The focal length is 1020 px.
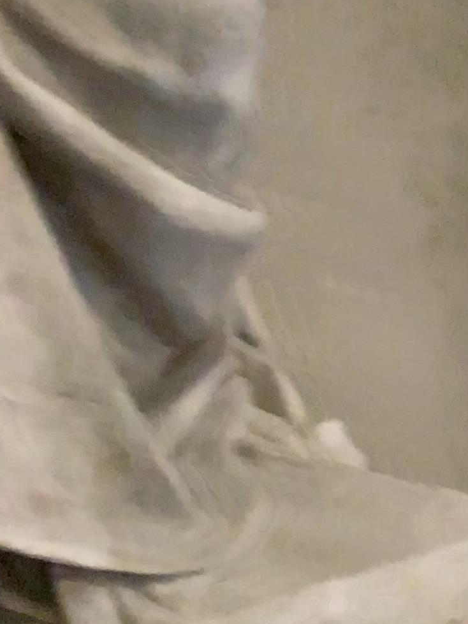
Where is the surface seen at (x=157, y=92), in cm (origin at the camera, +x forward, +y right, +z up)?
(129, -10, 27)

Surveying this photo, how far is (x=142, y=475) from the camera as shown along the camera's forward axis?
1.37 meters

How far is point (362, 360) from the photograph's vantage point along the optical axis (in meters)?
2.44

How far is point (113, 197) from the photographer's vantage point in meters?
1.25

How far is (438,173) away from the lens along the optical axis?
2384 mm

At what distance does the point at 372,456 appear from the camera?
2.44 m

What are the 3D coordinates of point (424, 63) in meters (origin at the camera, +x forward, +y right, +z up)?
(2.38, 0.44, 0.57)

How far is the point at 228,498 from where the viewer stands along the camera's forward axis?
63.7 inches

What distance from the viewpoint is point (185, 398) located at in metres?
1.70

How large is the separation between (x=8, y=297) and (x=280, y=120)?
139 cm

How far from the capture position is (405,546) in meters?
1.53

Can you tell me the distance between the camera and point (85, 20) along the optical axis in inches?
48.8

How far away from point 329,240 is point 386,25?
0.51 m

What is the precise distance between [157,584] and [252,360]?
29.5 inches

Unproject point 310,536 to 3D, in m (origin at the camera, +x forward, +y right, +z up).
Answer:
(1.54, 0.11, -0.34)
